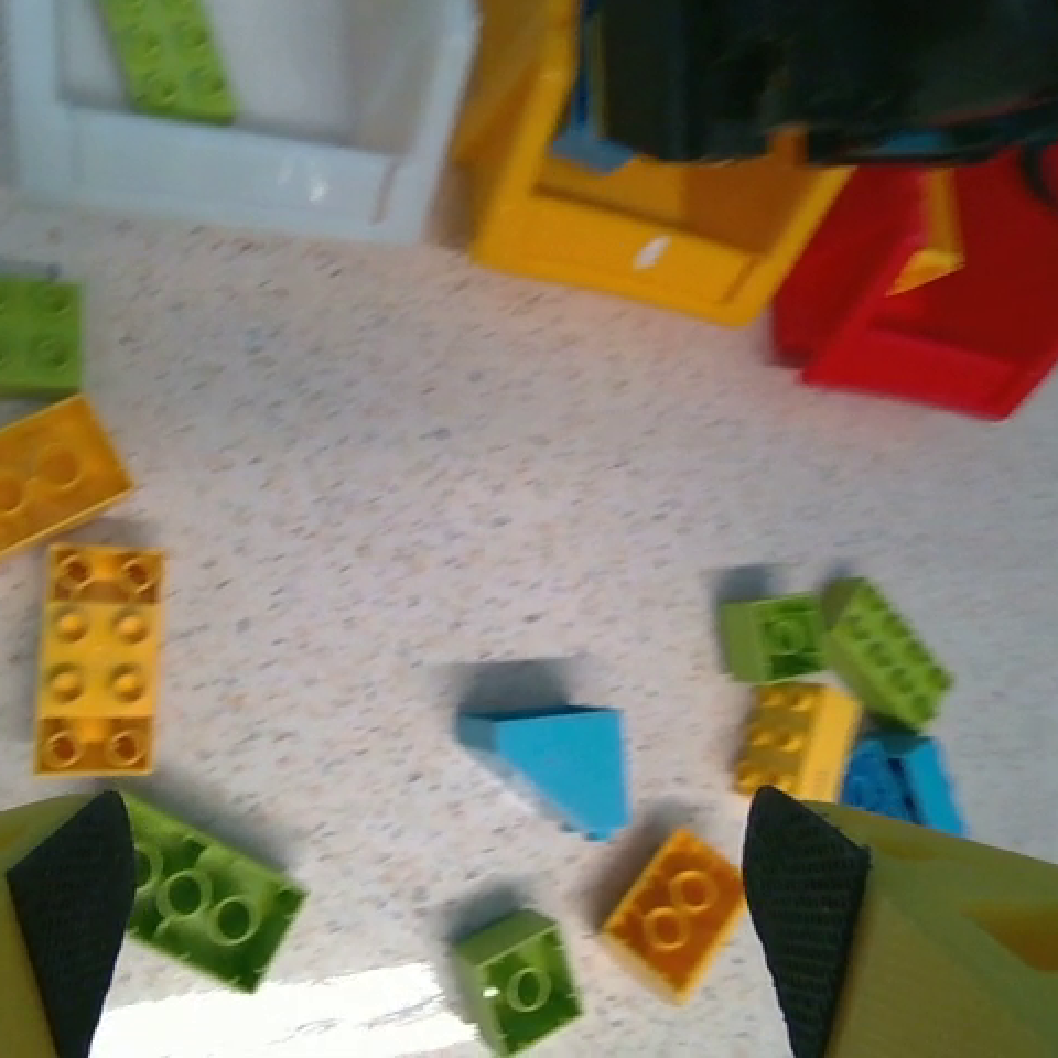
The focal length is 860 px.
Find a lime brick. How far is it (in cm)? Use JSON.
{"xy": [166, 49], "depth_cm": 27.5}
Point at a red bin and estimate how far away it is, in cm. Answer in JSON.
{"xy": [981, 331], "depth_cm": 37.8}
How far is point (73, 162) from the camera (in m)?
0.234
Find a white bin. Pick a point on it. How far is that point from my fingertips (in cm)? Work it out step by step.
Where the fingertips would meet: pixel (441, 842), depth ≈ 9.3 cm
White bin: pixel (232, 179), depth ≈ 25.0 cm
Ahead = object depth - fingertip depth = 25.0 - 9.3 = 15.7 cm
Right of the fingertips ≈ -5.9 cm
Down from the fingertips ≈ -13.6 cm
Total distance = √(ahead² + right² + down²) = √(15.7² + (-5.9)² + (-13.6)²) = 21.6 cm
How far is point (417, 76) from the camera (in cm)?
25.3
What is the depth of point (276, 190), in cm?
25.7
